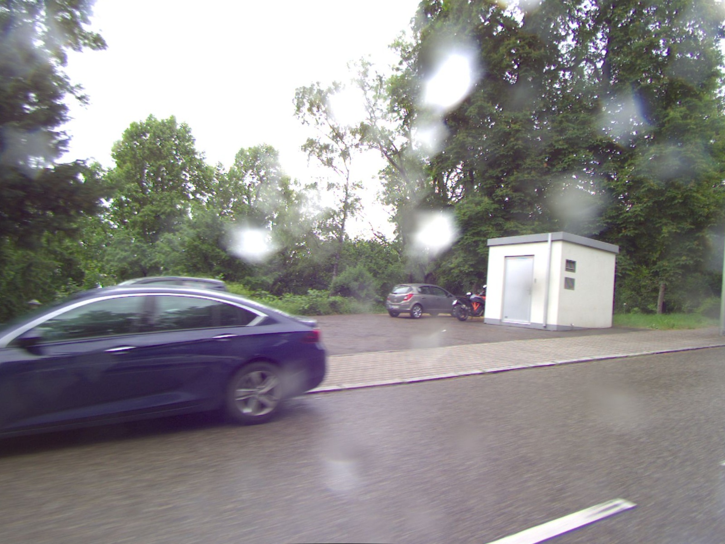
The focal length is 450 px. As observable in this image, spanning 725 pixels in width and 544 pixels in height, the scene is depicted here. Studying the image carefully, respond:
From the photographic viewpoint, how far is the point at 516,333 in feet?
40.7

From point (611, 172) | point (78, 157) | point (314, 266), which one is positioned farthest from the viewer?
point (314, 266)

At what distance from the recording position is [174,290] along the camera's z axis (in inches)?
183

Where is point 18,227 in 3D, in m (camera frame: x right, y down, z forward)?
(-7.85, -0.98, 9.86)

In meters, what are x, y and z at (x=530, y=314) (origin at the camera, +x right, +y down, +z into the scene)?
(5.59, 1.37, 15.11)

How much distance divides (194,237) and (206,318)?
19.4 metres

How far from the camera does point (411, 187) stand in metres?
39.6

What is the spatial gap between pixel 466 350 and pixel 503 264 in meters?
7.41

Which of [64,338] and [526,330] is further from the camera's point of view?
[526,330]

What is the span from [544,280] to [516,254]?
5.11 ft

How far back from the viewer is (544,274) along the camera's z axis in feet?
48.6

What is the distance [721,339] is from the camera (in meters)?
12.8

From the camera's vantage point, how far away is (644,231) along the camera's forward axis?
1991 centimetres

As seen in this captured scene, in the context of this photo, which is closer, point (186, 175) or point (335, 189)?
point (335, 189)

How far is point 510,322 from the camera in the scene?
15.0 m

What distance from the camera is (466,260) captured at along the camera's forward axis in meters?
22.5

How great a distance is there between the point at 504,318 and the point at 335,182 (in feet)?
49.6

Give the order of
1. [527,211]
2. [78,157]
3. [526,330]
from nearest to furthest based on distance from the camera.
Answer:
[78,157] < [526,330] < [527,211]

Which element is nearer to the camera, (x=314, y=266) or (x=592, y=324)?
(x=592, y=324)

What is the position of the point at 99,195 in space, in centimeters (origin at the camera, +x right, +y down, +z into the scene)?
(-649, -182, 1073)

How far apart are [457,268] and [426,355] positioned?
15162 mm

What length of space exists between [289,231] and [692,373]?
23653mm

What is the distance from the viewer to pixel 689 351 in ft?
34.1
